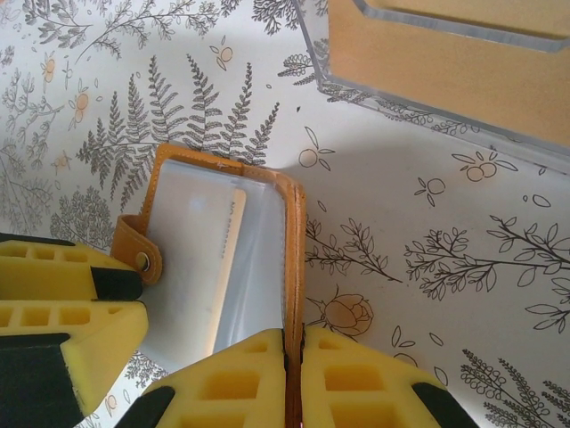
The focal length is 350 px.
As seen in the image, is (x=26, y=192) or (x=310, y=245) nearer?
(x=310, y=245)

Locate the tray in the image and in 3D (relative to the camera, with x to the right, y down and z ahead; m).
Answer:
[374,98], at (0.034, -0.044, 0.134)

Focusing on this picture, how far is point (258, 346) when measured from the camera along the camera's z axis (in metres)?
0.080

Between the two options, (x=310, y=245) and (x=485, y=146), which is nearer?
(x=485, y=146)

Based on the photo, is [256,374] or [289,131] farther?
[289,131]

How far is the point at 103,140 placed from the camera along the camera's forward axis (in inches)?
8.67

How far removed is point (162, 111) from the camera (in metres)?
0.194

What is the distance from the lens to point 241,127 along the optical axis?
0.544ft

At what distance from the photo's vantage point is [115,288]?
0.545 ft

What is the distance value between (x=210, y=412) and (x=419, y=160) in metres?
0.104

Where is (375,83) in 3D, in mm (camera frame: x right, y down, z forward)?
(31, -46, 123)

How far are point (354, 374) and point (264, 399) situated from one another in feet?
0.070

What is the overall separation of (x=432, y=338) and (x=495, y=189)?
0.054m

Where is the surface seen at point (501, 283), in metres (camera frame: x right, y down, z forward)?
(0.068, 0.022, 0.110)

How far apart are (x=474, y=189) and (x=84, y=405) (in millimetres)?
155

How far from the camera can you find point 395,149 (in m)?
0.129

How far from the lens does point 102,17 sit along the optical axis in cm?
23.0

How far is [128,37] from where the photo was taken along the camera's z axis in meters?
0.214
